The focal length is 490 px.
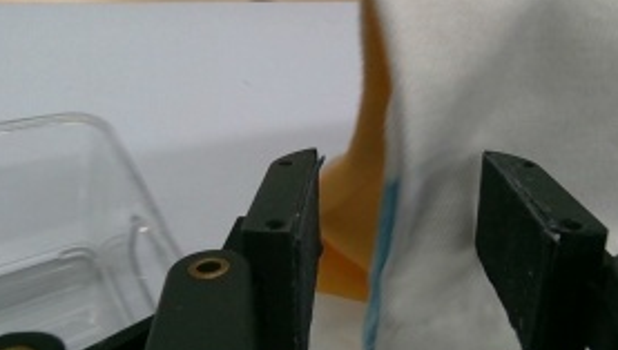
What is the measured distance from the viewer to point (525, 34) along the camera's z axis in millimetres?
109

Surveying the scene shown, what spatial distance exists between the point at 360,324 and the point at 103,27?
0.24m

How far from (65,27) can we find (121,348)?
0.29 m

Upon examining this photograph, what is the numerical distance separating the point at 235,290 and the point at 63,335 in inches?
6.30

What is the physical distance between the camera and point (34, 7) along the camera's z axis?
313 mm

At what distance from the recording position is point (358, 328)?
9.00 inches

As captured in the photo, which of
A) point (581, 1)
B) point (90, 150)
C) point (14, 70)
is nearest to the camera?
point (581, 1)

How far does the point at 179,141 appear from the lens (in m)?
0.28

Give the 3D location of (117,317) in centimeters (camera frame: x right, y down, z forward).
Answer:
(-7.8, 5.8, 20.4)

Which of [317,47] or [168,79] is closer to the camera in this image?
[168,79]

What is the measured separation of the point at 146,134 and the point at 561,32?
0.719ft

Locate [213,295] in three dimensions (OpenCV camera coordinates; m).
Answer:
(-0.013, 0.016, 0.066)

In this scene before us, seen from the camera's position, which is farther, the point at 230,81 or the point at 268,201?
the point at 230,81

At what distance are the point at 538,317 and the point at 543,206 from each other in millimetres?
18

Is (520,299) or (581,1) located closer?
(520,299)

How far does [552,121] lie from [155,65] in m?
0.25

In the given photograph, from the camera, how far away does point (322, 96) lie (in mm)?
342

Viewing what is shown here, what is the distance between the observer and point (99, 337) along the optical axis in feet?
0.65

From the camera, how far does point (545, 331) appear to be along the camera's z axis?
7.6 cm

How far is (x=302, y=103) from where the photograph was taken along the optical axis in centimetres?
33.0

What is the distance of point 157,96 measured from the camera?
293 mm

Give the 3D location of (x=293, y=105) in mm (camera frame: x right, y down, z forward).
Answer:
(-9, -46, 326)

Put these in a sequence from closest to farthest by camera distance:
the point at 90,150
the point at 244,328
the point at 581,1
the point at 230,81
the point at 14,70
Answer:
the point at 244,328 < the point at 581,1 < the point at 90,150 < the point at 14,70 < the point at 230,81
